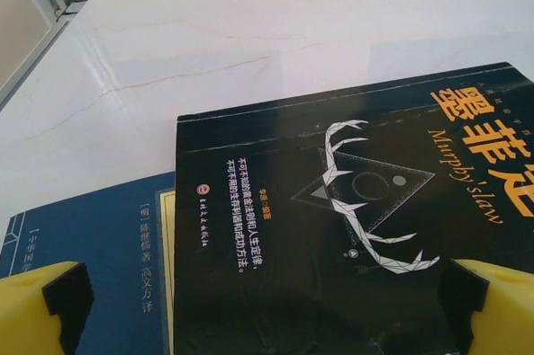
approach-axis distance from the fingertips to the black book @ x=348, y=220 (centimetres): 5.6
the black book @ x=348, y=220 offset from gripper (L/R) (centimetres; positive means right): 3.7
